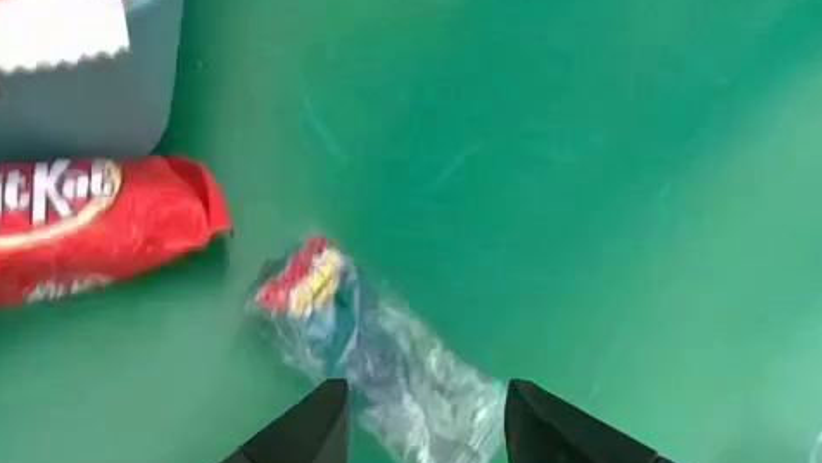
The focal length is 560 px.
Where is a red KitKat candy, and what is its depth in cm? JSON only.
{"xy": [11, 223], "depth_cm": 10.9}
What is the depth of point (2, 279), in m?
0.11
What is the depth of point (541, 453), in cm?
8.5
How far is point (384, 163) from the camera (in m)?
0.17
